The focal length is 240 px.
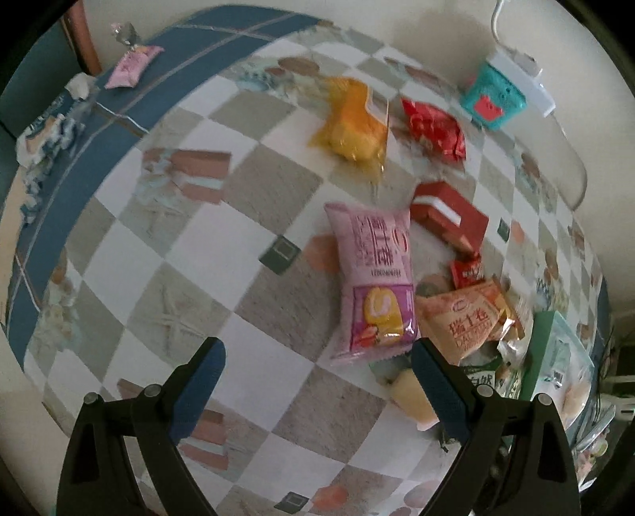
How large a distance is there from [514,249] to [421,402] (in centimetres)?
20.5

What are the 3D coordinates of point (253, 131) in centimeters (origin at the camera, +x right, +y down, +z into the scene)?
(-5.4, -12.2, 18.1)

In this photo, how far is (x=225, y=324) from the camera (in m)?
0.151

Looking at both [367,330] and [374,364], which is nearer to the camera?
[367,330]

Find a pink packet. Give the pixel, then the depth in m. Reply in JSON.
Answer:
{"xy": [373, 285], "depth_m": 0.134}

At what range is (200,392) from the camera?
0.257 ft

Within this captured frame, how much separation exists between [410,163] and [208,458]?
0.989 ft

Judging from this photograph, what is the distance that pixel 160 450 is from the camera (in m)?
0.041

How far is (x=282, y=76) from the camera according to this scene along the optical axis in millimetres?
200

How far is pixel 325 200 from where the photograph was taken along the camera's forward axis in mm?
179

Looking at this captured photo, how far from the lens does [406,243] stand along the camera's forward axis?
146 millimetres

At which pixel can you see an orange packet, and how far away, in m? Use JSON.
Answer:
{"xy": [357, 119], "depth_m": 0.153}

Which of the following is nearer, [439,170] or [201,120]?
[201,120]

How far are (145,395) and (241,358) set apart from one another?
9.0cm

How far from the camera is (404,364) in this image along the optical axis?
166 mm

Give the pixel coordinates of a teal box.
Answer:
[496,95]

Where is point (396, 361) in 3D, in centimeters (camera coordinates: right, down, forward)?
(5.9, 6.5, 16.6)

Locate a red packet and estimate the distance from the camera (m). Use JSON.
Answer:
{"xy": [432, 126], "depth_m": 0.187}

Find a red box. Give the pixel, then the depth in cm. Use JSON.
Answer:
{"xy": [449, 218], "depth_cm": 16.8}

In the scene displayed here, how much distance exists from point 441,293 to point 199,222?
0.186 m

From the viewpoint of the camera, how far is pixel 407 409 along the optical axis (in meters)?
0.140

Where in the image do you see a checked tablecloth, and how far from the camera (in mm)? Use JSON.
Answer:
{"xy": [278, 179], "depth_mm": 176}

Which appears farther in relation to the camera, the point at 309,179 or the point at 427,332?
the point at 309,179
